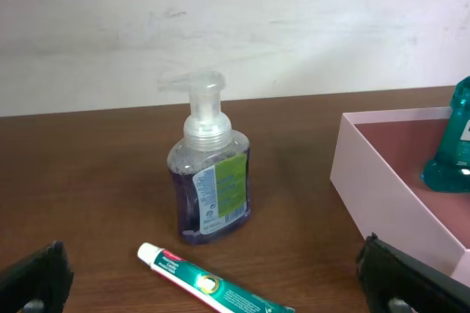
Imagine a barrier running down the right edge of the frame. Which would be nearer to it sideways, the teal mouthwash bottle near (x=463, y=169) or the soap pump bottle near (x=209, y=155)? the teal mouthwash bottle
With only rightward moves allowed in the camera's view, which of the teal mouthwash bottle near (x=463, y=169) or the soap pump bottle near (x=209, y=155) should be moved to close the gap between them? the soap pump bottle
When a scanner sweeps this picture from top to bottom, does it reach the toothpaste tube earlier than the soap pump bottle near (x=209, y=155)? no
